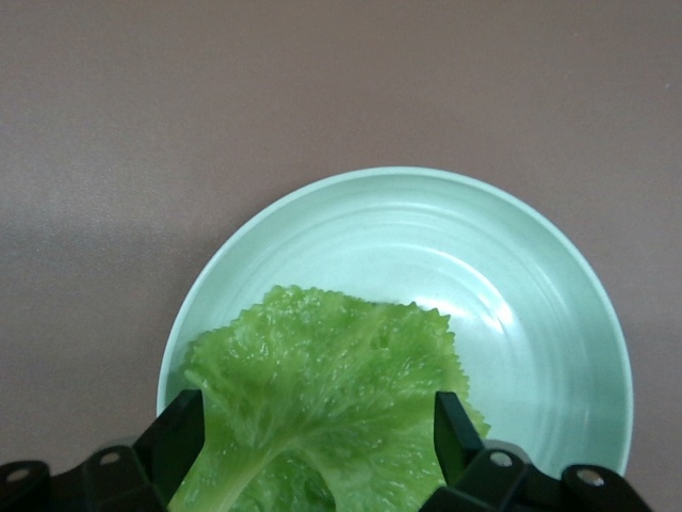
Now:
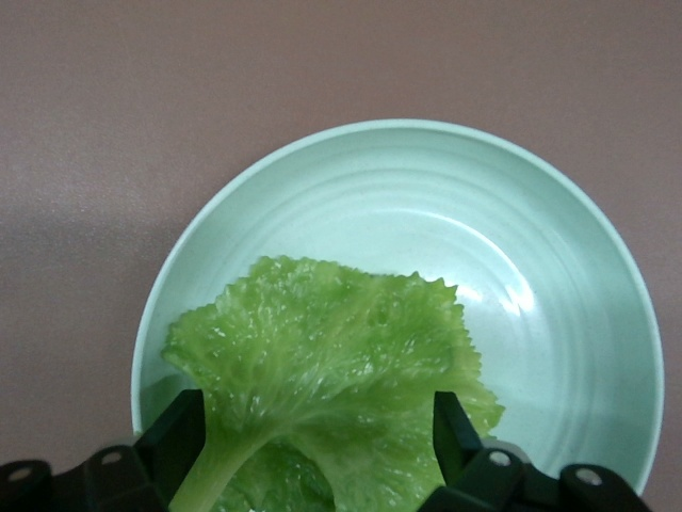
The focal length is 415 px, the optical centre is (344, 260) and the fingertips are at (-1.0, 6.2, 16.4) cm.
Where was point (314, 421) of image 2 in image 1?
[320, 437]
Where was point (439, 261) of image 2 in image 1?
[434, 290]
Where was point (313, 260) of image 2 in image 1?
[321, 290]
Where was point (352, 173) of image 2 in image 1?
[356, 211]
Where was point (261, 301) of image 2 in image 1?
[273, 326]
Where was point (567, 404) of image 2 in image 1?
[549, 419]
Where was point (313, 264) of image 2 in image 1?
[321, 293]
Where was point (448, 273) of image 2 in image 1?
[441, 301]
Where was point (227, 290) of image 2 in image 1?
[242, 315]
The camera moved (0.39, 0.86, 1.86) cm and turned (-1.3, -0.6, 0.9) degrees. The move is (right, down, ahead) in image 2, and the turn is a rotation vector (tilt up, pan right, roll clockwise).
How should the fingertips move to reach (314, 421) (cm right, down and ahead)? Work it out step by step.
In image 1: (320, 437)
Lens distortion: small
Corrected for the turn = (320, 437) rotated by (1.3, 0.6, -0.9) degrees = (327, 426)
Disparity in x = 327 - 314 = 13 px
Pixels from centre = 327 - 344 = -17 px
Depth = (focal length × move right - pixels from centre × move ahead) / disparity = (415 × 0.39 - (-17) × 1.86) / 13 = (161.85 - (-31.62)) / 13 = 193.47 / 13 = 14.9 cm
Right of the camera = (x - centre x) × depth / focal length = (314 - 344) × 14.9 / 415 = -1.1 cm
Down from the camera = (y - centre y) × depth / focal length = (421 - 260) × 14.9 / 415 = 5.8 cm
Offset = (right, down, depth) - fingertips = (-1.1, 5.8, 14.9) - (-1.0, 6.2, 16.4) = (-0.1, -0.4, -1.5) cm
If I closed now, would that point be between the fingertips? yes
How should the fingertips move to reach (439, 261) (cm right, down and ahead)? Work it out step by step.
In image 1: (434, 290)
Lens distortion: small
Corrected for the turn = (434, 290) rotated by (1.3, 0.6, -0.9) degrees = (439, 279)
Disparity in y = 279 - 261 = 18 px
Pixels from centre = 279 - 260 = 19 px
Depth = (focal length × move down - pixels from centre × move ahead) / disparity = (415 × 0.86 - 19 × 1.86) / 18 = (356.9 - 35.34) / 18 = 321.56 / 18 = 17.9 cm
Right of the camera = (x - centre x) × depth / focal length = (439 - 344) × 17.9 / 415 = 4.1 cm
Down from the camera = (y - centre y) × depth / focal length = (261 - 260) × 17.9 / 415 = 0.0 cm
Offset = (right, down, depth) - fingertips = (4.1, 0.0, 17.9) - (-1.0, 6.2, 16.4) = (5.1, -6.2, 1.5) cm
If I closed now, would that point be between the fingertips? no
